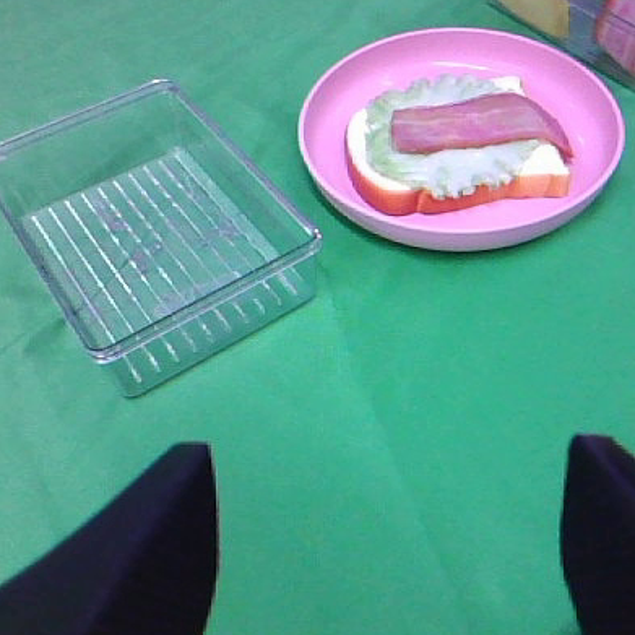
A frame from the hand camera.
- Should you shift left or right to be lined up with the bacon seen at (497, 117)? Answer in a sentence.
- To grasp the bacon seen at (497, 117), the jaws have to slide right.
- Ignoring left-right and up-down, how far ahead of the fingers along the gripper's axis is the bacon seen at (497, 117)? Answer in a sentence.
- In the pointing direction, the distance still to close between the jaws and the bacon seen at (497, 117) is 41.9 cm.
